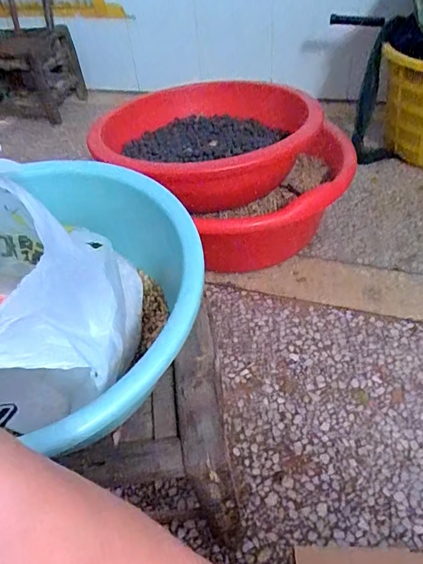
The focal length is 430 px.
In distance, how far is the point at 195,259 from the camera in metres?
0.445

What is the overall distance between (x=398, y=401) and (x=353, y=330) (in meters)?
0.170

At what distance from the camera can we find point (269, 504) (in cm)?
68.0

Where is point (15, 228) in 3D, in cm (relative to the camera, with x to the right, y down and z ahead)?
(-24.5, -6.7, 54.3)

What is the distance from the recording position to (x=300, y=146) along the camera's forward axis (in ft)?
2.803

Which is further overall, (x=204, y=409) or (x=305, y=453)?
(x=305, y=453)

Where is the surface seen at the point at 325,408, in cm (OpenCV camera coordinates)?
(20.5, 22.9, 78.4)

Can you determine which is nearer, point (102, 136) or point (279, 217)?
point (279, 217)

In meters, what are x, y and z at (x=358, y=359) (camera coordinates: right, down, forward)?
(0.289, 0.152, 0.851)

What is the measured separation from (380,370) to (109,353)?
60.3 cm

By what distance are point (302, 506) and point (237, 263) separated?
0.538 meters

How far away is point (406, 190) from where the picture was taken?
1.234 metres

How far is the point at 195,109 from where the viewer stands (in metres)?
1.180

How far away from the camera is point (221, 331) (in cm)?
92.8

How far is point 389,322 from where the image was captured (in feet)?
3.007

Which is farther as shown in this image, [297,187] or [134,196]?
[297,187]

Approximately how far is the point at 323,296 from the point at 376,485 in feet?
1.360

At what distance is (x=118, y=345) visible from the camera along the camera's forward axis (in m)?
0.432

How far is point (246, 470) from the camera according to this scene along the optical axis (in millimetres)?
715

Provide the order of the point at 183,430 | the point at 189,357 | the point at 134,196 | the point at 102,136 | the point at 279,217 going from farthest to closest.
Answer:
the point at 102,136, the point at 279,217, the point at 134,196, the point at 189,357, the point at 183,430

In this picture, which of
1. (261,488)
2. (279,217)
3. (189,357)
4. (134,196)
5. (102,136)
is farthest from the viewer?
(102,136)

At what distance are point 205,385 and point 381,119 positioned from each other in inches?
45.00

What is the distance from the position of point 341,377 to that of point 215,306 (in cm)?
30.4
